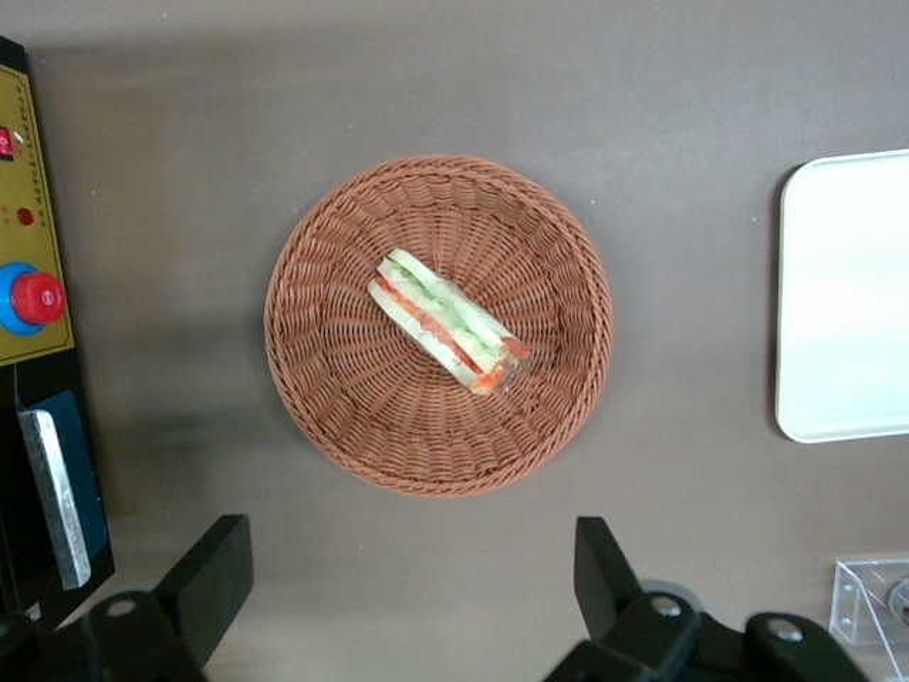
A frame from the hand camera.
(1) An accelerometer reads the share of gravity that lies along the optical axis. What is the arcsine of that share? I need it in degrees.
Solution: 78°
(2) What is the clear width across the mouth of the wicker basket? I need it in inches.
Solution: 10.9 inches
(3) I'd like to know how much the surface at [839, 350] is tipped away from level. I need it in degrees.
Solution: 2°
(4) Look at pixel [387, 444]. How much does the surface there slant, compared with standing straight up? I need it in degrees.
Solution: 35°
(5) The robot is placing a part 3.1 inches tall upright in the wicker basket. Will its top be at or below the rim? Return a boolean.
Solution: false
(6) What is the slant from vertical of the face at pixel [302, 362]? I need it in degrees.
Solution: 29°
